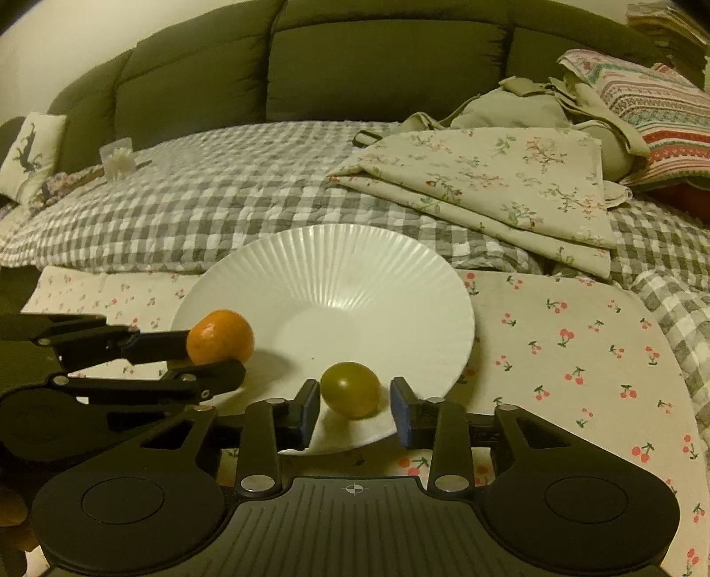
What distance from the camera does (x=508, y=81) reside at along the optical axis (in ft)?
1.57

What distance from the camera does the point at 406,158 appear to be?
0.36 meters

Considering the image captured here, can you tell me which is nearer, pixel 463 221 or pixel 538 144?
pixel 463 221

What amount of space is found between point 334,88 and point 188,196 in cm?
48.4

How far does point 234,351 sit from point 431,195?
0.23 meters

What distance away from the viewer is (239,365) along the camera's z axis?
184mm

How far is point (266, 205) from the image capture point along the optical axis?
0.32m

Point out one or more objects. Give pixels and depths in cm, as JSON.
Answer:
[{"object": "orange tangerine", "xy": [220, 337], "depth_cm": 18.0}, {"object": "cherry-print cloth", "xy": [567, 346], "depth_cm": 21.1}, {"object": "small green fruit", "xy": [350, 389], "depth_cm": 14.2}, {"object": "white ribbed plate", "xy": [337, 266], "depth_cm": 28.5}]

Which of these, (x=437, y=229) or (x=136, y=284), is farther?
(x=136, y=284)

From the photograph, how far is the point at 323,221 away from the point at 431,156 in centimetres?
17.2

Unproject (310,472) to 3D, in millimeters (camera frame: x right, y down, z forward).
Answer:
(-27, 96, 174)

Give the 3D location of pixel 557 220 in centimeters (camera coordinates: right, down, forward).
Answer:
(19.3, -8.3, 27.1)

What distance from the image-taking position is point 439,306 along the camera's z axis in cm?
22.6

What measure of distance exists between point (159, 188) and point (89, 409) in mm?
383

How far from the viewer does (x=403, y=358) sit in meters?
0.21

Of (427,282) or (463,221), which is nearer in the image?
(427,282)

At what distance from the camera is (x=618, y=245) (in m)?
0.26

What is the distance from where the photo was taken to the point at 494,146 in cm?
37.1
